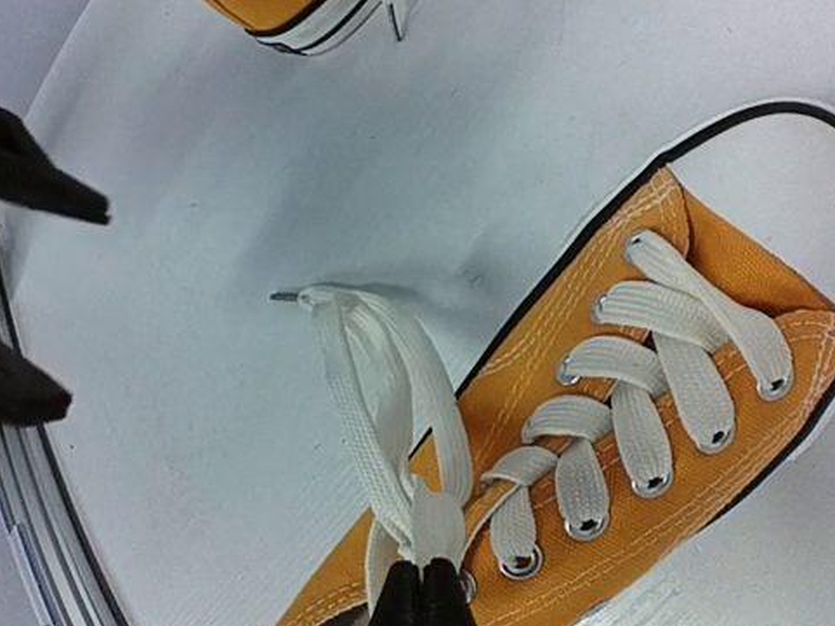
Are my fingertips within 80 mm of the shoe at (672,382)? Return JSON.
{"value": true}
